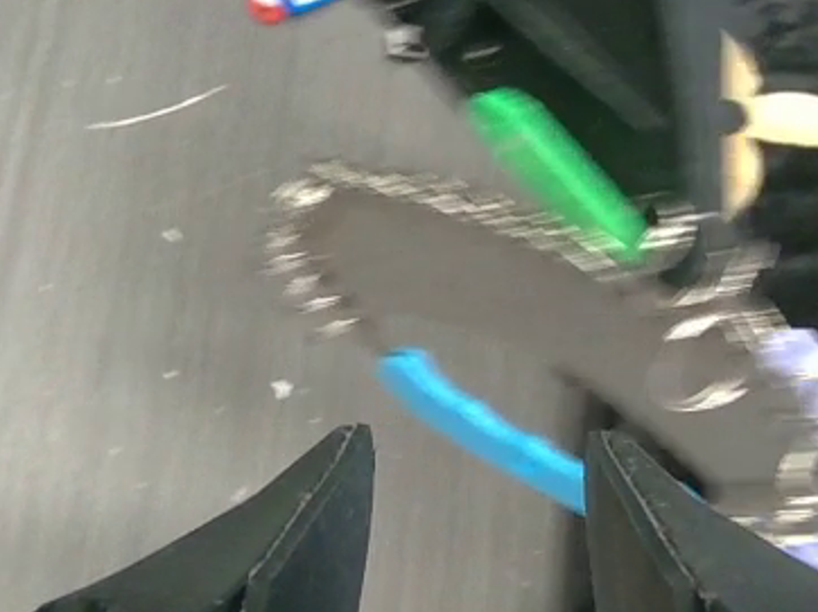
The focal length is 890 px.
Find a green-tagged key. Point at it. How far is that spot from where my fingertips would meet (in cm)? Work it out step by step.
Where the fingertips would meet: at (476, 448), depth ~ 14.9 cm
Green-tagged key: at (514, 123), depth ~ 19.3 cm
Forward = object depth - fingertip depth = 19.3 - 14.9 = 4.4 cm
Right of the fingertips ~ 0.8 cm
Down from the fingertips ~ -6.5 cm
Straight-line distance = sqrt(forward**2 + right**2 + down**2) = sqrt(4.4**2 + 0.8**2 + (-6.5)**2) = 7.9 cm
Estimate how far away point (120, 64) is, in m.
0.500
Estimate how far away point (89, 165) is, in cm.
48.4
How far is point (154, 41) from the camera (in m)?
0.512
